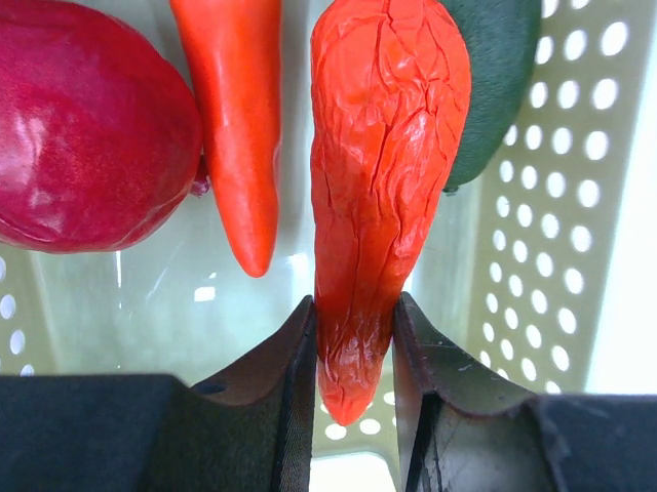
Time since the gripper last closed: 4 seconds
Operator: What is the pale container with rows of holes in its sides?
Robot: A plastic basket
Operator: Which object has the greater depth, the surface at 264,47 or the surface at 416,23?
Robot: That would be the surface at 264,47.
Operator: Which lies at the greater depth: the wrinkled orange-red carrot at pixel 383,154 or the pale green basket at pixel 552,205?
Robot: I think the pale green basket.
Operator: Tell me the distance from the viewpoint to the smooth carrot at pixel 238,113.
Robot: Roughly 14 cm.
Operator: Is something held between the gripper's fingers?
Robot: Yes
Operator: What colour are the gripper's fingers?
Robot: Black
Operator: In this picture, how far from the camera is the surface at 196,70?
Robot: The depth is 14 cm.
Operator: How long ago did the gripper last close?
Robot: The gripper last closed 4 seconds ago.
